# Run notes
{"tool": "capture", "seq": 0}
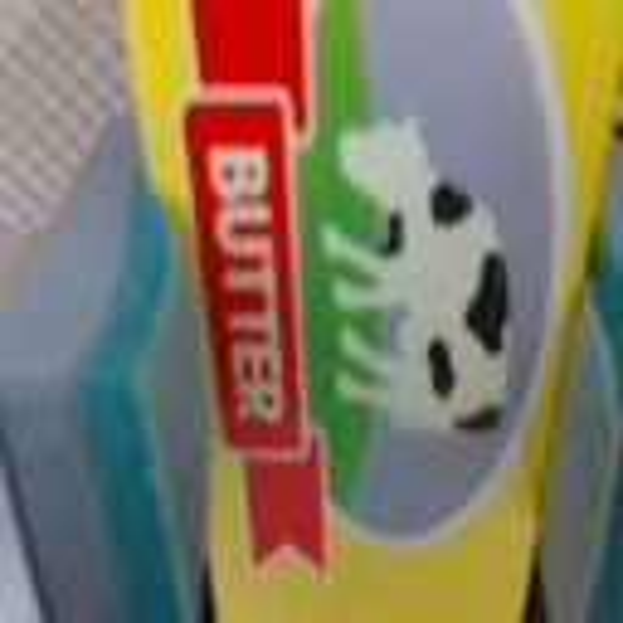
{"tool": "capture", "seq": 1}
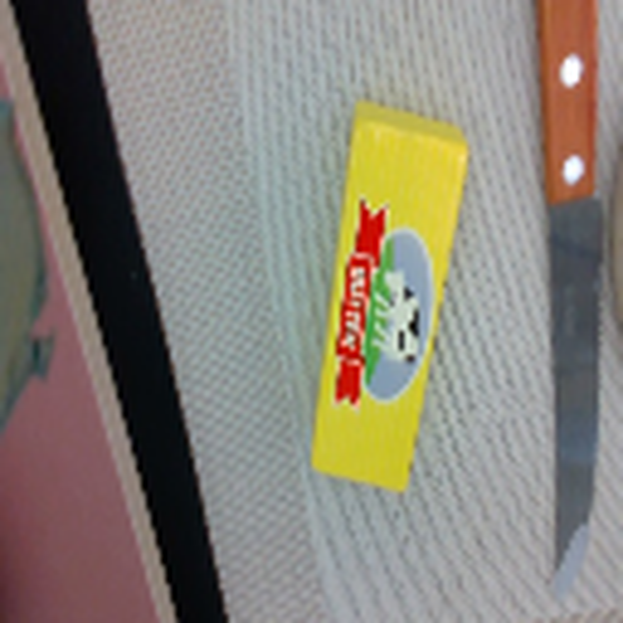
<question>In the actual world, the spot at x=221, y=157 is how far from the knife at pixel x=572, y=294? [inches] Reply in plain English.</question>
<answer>The spot at x=221, y=157 and the knife at pixel x=572, y=294 sit about 5.0 inches from each other.</answer>
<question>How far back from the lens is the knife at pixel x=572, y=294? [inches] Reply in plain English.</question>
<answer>In camera coordinates, the knife at pixel x=572, y=294 has a depth of 8.3 inches.</answer>
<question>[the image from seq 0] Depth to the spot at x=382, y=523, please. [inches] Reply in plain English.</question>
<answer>The camera is separated from the spot at x=382, y=523 by 2.9 inches.</answer>
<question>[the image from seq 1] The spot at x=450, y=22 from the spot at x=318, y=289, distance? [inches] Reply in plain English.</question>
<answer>The estimated distance from the spot at x=318, y=289 to the spot at x=450, y=22 is 3.1 inches.</answer>
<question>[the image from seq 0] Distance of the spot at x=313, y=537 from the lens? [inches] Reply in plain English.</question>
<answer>From the lens, the spot at x=313, y=537 is about 2.9 inches away.</answer>
